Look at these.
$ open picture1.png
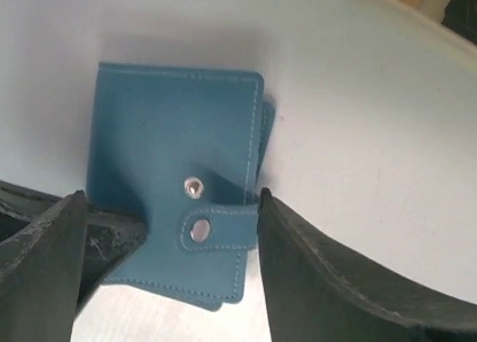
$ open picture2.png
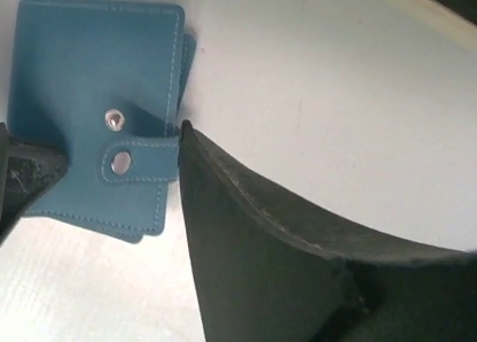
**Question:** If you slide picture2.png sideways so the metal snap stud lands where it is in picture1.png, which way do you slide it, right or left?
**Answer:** Right

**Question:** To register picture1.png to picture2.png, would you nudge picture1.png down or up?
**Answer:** Up

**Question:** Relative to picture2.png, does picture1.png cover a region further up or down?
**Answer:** Up

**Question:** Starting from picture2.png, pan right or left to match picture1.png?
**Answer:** Left

